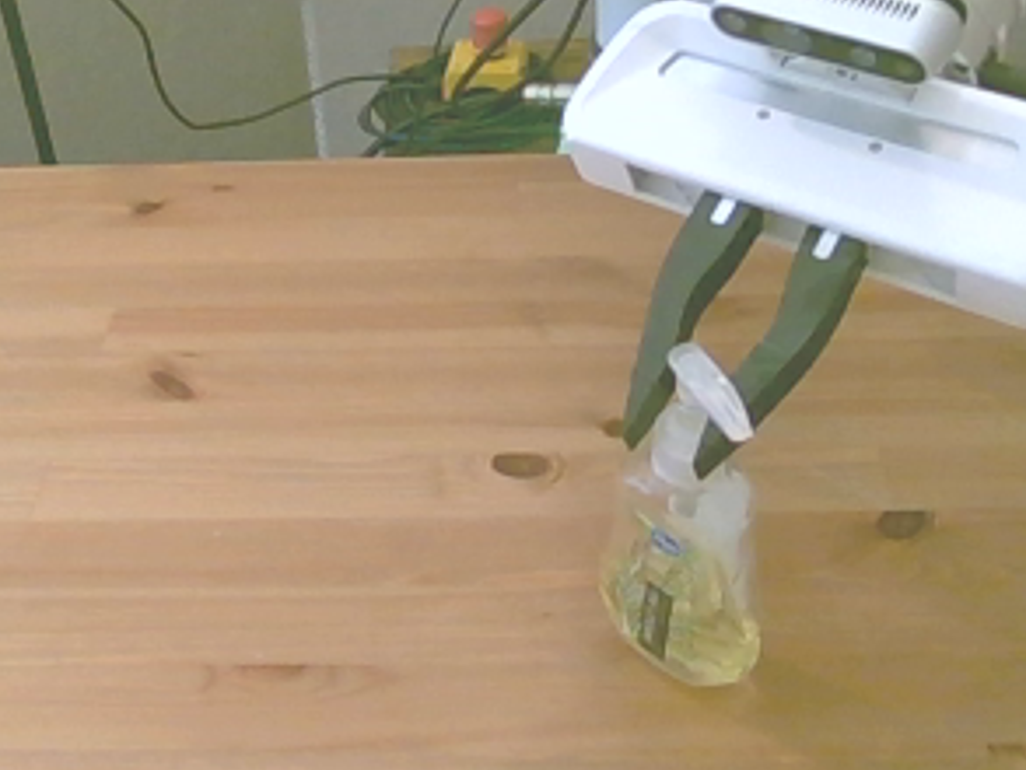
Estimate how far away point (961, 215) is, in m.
0.479
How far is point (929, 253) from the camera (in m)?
0.479
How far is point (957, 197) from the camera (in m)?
0.483
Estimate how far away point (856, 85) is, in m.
0.520
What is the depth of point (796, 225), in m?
0.529
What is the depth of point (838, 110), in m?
0.520
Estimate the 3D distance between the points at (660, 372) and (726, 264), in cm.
5.2
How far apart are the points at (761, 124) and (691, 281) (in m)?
0.069
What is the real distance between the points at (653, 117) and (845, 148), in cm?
7.6
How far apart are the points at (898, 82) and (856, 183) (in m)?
0.043
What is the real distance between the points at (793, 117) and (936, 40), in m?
0.058
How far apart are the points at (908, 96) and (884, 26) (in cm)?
2.8
